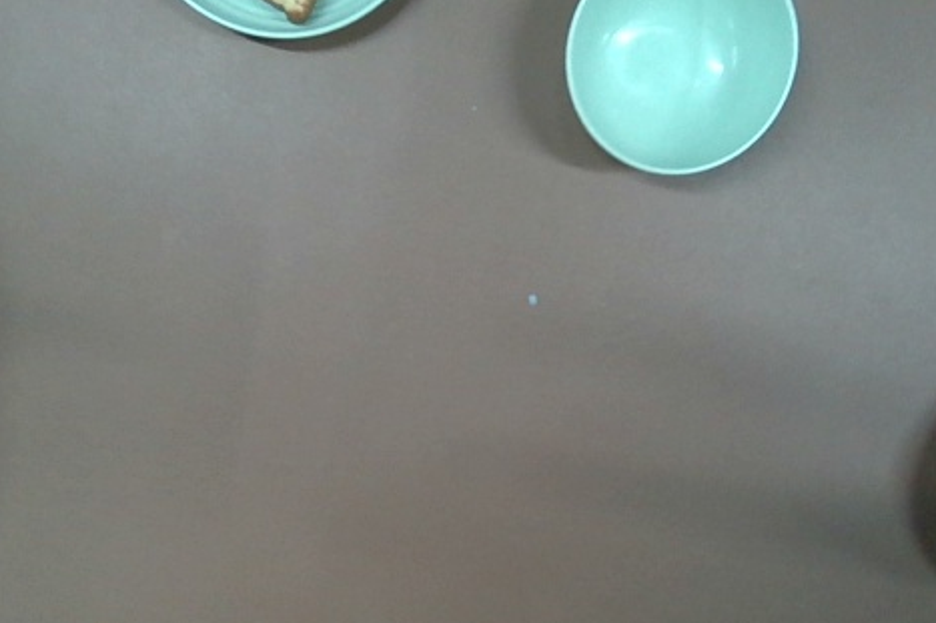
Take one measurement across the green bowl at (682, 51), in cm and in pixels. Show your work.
True span ≈ 13.5 cm
Edges: (566, 52), (796, 52)
Apparent span = 796 - 566 = 230 px
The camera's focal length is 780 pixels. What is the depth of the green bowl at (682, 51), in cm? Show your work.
Distance from the camera = focal length * true span / apparent span = 780 * 13.5 / 230 = 45.8 cm
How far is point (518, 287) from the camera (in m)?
0.538
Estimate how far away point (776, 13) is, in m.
0.454
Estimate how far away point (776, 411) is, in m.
0.555
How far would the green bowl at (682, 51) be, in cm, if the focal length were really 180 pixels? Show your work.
Distance from the camera = focal length * true span / apparent span = 180 * 13.5 / 230 = 10.6 cm
